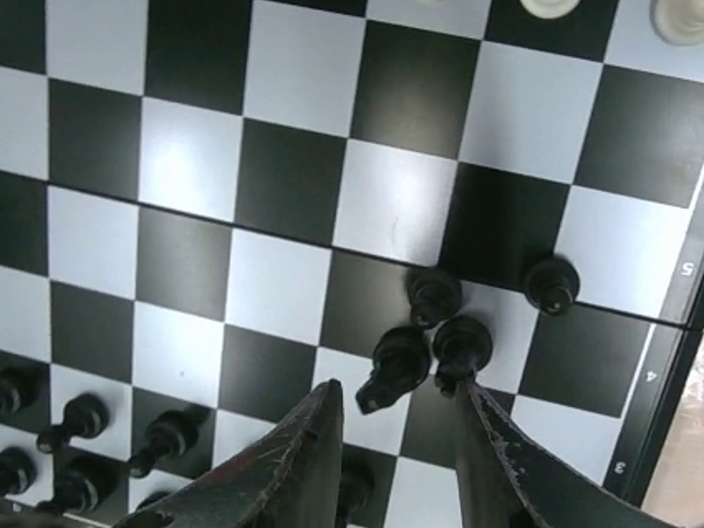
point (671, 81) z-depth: 15.9 centimeters
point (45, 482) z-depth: 25.1 centimeters
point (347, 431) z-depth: 20.9 centimeters
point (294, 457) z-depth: 9.7 centimeters
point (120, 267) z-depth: 21.7 centimeters
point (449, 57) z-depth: 17.3 centimeters
